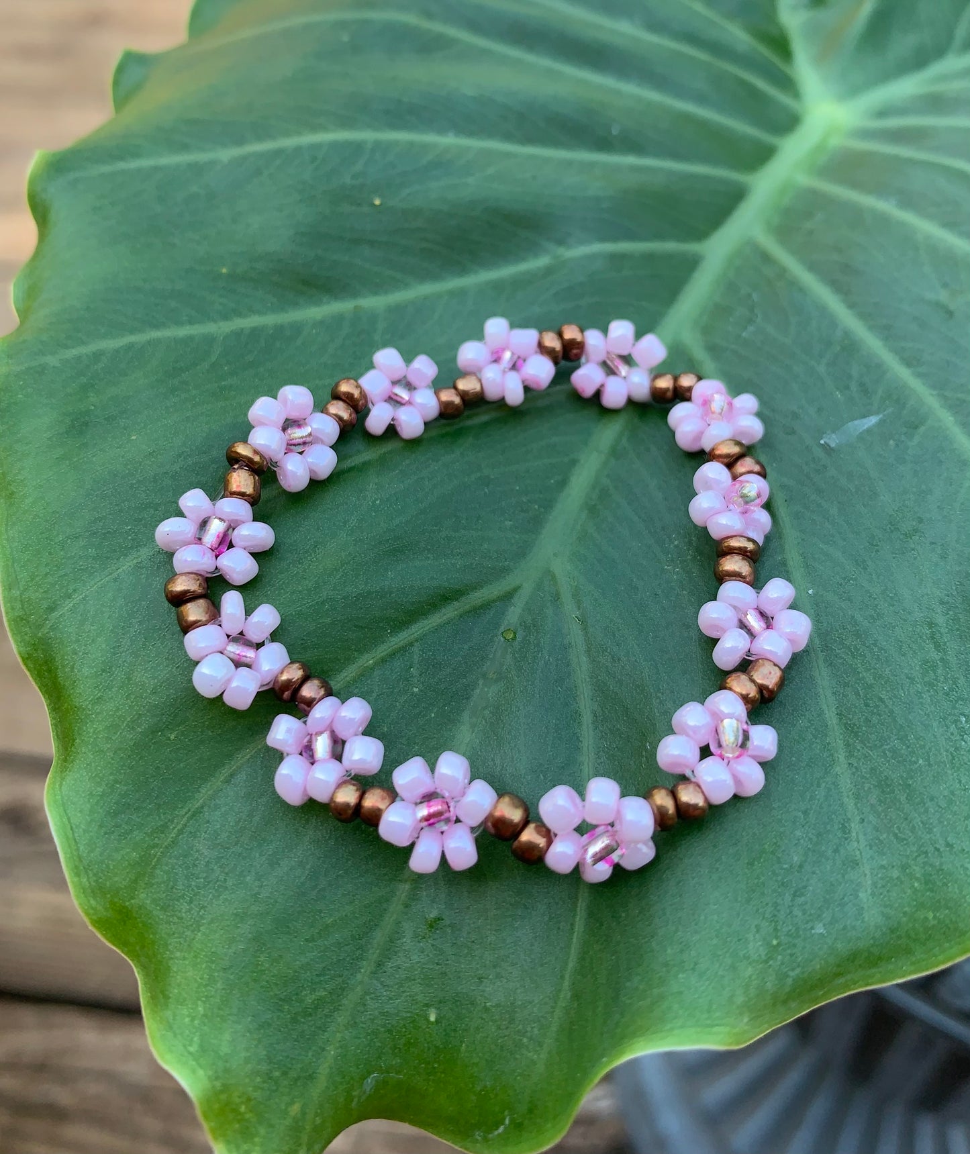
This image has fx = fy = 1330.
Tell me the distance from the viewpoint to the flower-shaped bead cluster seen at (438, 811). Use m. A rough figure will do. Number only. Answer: 0.12
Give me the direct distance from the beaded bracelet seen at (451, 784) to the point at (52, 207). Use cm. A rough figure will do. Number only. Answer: 7
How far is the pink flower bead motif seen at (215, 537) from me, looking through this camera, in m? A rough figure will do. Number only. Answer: 0.13
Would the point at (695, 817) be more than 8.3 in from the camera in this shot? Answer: no
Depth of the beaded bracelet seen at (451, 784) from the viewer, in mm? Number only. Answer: 121
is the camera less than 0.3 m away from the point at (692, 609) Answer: yes
